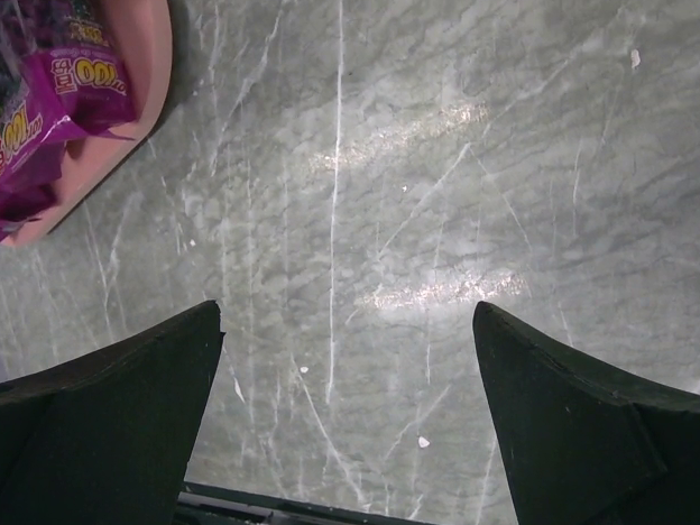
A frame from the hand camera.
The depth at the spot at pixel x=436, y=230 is 26 centimetres.
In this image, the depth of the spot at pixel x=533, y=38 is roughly 21 centimetres.
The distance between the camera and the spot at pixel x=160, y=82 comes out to 31 centimetres.
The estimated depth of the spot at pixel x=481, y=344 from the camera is 14 centimetres.
